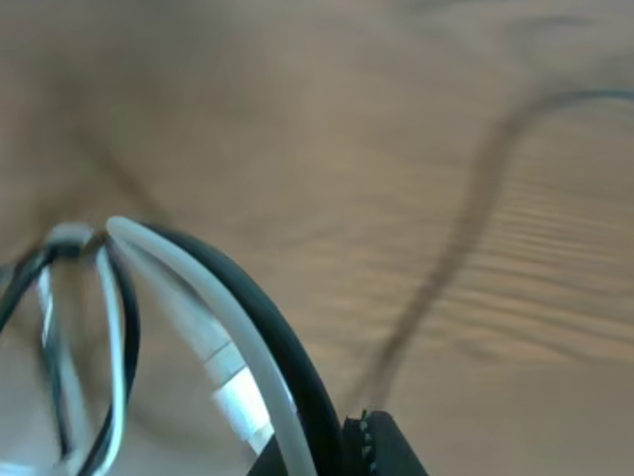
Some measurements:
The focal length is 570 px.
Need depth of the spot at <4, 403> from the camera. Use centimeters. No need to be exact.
29 cm
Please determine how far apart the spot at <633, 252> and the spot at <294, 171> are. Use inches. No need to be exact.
12 in
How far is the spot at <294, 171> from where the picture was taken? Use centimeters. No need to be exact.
36 cm
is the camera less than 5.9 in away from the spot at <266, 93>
no
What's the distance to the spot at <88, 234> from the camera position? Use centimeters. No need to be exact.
32 cm
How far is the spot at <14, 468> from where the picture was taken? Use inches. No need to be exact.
11 in
